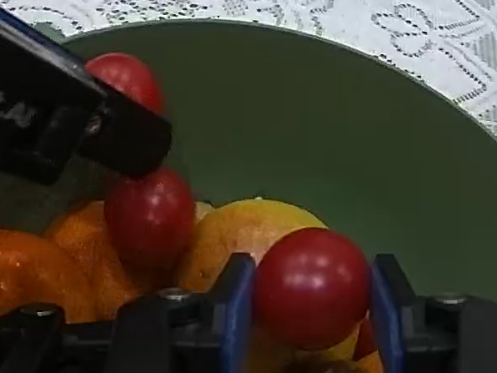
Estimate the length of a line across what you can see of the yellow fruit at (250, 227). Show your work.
Physical size ≈ 4.1 cm
Edge pixels: (176, 268), (293, 205)
Size in the image = √((293 - 176)² + (268 - 205)²) = 133 px
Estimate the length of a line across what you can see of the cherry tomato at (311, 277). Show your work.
Physical size ≈ 2.7 cm
Edge pixels: (311, 229), (311, 349)
Size in the image = 349 - 229 = 120 px
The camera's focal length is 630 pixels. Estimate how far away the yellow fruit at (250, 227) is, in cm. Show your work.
Distance from the camera = focal length × physical size / size in the image = 630 × 4.1 / 133 = 19.4 cm
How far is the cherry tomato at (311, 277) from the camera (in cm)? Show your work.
Distance from the camera = focal length × physical size / size in the image = 630 × 2.7 / 120 = 14.2 cm
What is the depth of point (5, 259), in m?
0.146
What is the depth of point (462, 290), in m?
0.208
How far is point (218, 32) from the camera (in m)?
0.209
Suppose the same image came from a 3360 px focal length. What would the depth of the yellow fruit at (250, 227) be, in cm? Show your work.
Distance from the camera = focal length × physical size / size in the image = 3360 × 4.1 / 133 = 103.6 cm
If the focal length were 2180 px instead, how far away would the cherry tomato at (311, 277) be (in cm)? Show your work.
Distance from the camera = focal length × physical size / size in the image = 2180 × 2.7 / 120 = 49.0 cm
